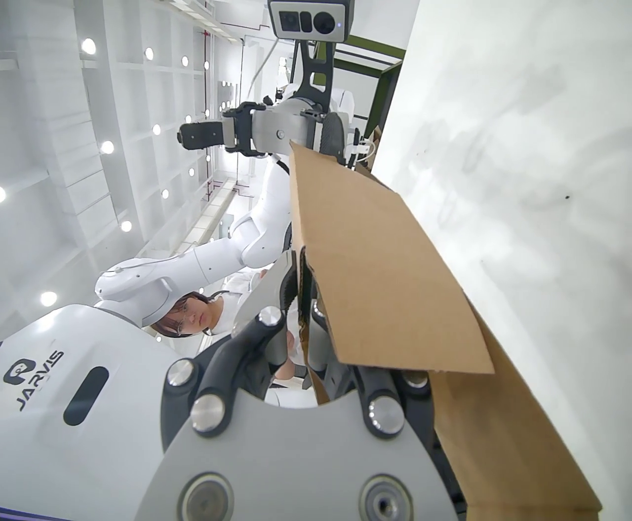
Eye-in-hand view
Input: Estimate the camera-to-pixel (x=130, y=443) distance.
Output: 24.9 cm
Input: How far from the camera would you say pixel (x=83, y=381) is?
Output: 25.2 cm
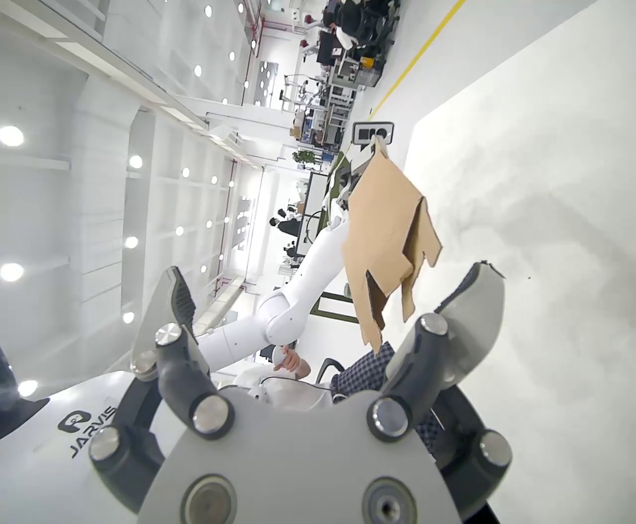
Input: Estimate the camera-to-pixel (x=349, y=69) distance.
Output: 260.0 cm
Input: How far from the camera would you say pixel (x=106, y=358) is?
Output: 369.4 cm
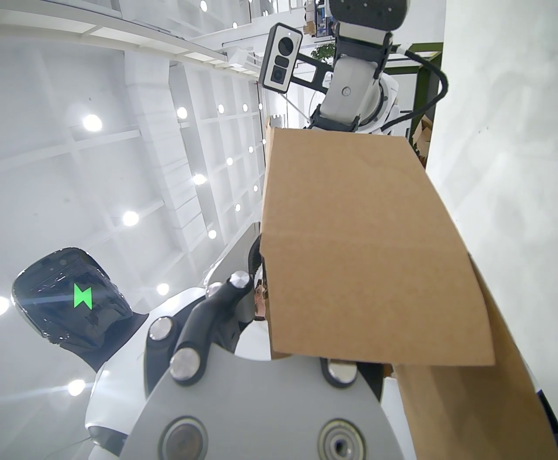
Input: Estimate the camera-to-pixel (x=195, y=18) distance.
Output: 386.1 cm
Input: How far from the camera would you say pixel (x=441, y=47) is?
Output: 59.2 cm
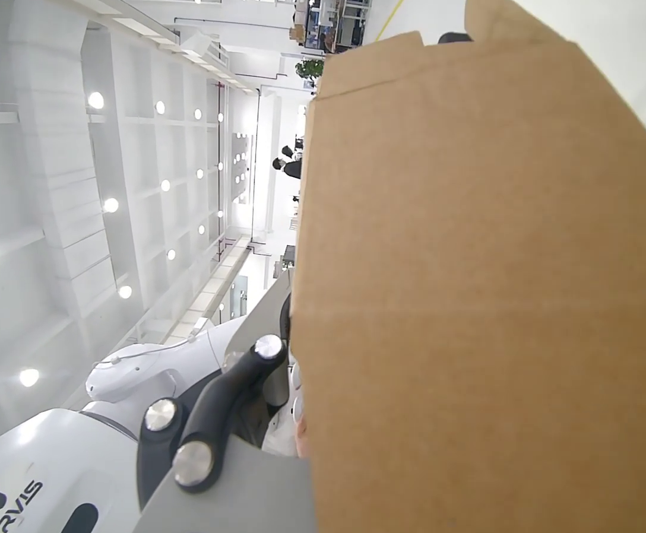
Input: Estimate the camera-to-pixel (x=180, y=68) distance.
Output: 458.6 cm
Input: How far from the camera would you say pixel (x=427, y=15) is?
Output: 165.4 cm
